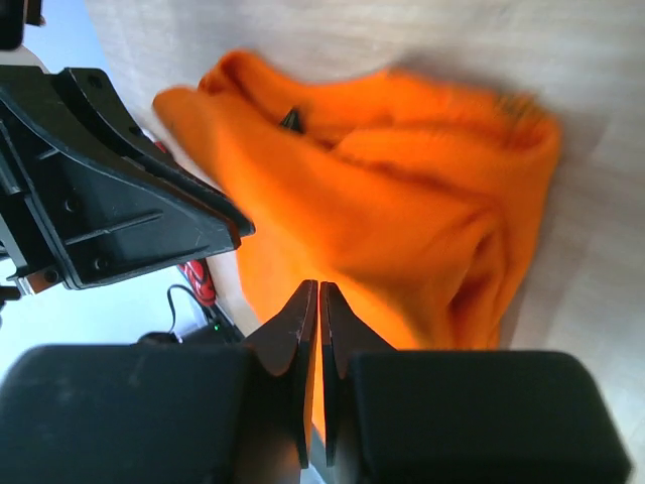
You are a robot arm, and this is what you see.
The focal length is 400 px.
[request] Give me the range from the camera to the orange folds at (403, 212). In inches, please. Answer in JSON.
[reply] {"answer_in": 4.9}
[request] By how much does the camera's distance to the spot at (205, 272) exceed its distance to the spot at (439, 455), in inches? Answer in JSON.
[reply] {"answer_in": 20.9}
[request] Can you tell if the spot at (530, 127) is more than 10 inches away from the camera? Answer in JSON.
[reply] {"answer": false}
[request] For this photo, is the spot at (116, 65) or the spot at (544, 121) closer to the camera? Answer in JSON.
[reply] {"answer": "spot at (544, 121)"}
